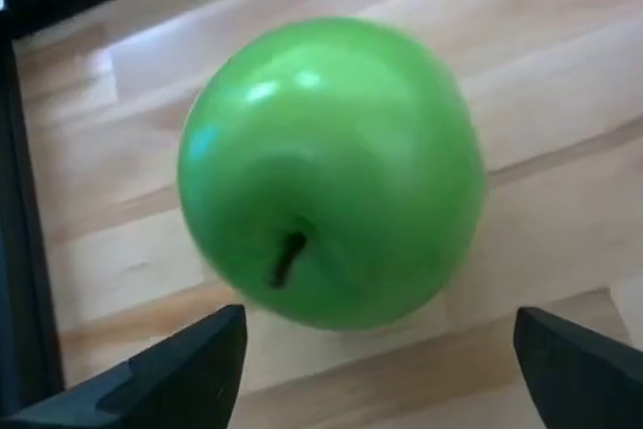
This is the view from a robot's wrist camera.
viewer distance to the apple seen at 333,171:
105 mm
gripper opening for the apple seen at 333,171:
81 mm
